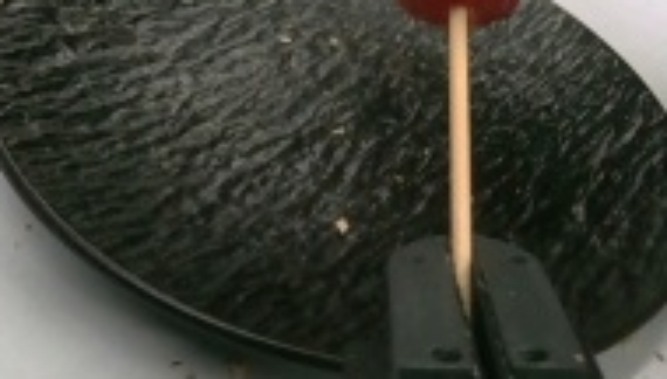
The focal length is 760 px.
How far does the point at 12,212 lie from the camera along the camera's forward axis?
193 millimetres

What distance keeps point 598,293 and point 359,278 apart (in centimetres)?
6.1

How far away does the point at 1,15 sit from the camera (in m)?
0.212

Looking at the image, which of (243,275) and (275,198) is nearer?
(243,275)

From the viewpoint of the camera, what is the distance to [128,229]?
171 mm

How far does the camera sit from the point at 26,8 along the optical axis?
21.9cm

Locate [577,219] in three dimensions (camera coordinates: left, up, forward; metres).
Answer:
(-0.071, -0.009, 0.217)

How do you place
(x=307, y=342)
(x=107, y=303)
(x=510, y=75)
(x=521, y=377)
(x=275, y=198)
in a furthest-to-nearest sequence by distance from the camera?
(x=510, y=75) → (x=275, y=198) → (x=107, y=303) → (x=307, y=342) → (x=521, y=377)

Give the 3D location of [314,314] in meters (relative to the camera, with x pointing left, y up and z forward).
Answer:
(0.004, -0.027, 0.166)

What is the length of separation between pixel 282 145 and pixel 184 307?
76mm

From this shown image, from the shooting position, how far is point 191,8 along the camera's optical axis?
254 mm

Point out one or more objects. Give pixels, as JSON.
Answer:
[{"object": "wooden skewer", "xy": [454, 138]}]

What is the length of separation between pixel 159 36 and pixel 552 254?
0.438 ft

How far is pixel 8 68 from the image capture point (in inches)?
7.86

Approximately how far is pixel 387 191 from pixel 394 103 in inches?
1.69

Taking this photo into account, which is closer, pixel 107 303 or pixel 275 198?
pixel 107 303

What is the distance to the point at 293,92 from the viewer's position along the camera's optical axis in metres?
0.238

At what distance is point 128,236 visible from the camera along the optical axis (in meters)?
0.168
